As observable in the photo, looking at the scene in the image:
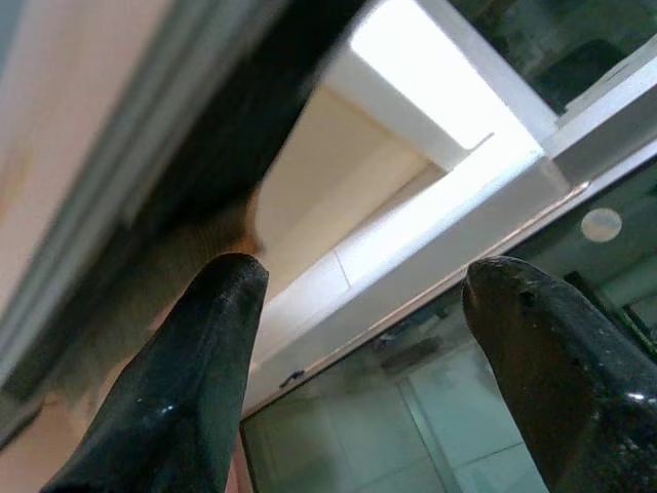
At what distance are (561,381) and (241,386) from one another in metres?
0.058

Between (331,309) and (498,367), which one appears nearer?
(498,367)

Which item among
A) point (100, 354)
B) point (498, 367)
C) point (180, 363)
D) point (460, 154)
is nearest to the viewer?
point (180, 363)

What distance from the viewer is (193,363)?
6.1cm

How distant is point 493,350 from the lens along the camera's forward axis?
88 mm

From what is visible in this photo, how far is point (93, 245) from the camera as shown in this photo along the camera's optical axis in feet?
0.281

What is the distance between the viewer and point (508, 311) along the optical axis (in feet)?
0.265

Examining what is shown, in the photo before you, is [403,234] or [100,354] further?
[403,234]

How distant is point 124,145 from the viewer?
7.6cm

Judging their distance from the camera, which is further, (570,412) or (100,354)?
(100,354)

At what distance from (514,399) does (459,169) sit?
16.65 inches

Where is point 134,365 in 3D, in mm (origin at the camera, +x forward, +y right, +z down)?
(63, -29, 19)

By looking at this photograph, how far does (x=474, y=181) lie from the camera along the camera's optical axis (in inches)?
18.26

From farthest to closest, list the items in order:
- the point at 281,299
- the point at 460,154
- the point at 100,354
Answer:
1. the point at 281,299
2. the point at 460,154
3. the point at 100,354

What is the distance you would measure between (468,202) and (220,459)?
446 millimetres

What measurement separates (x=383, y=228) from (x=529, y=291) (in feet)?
1.456

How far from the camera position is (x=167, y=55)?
0.069 metres

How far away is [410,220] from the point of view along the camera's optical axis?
0.500 m

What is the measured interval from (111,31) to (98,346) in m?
0.078

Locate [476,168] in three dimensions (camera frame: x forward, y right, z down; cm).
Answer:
(46.3, 16.6, -8.1)

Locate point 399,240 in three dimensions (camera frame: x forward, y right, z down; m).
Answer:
(0.509, 0.087, -0.001)

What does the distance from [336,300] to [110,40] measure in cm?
50.7

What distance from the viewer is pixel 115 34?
0.076 metres
